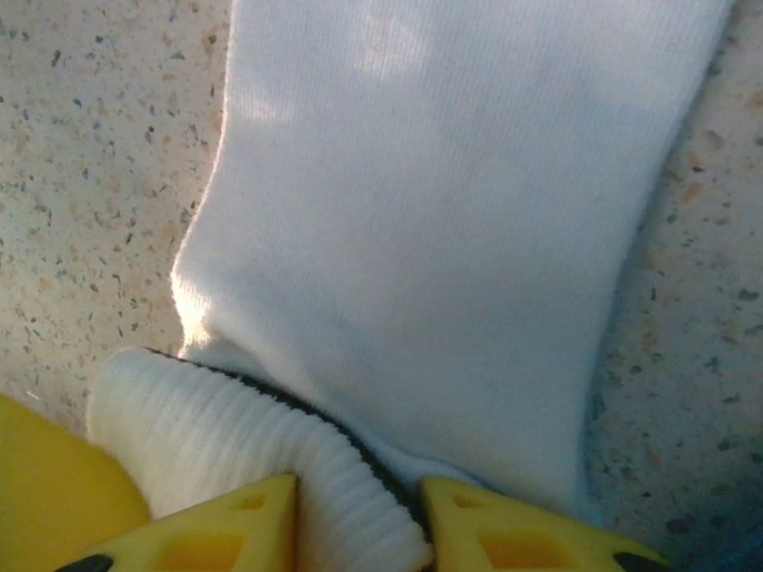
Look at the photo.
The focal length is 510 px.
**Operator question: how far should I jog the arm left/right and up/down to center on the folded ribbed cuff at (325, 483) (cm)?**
Left by 0.6 centimetres and up by 0.8 centimetres.

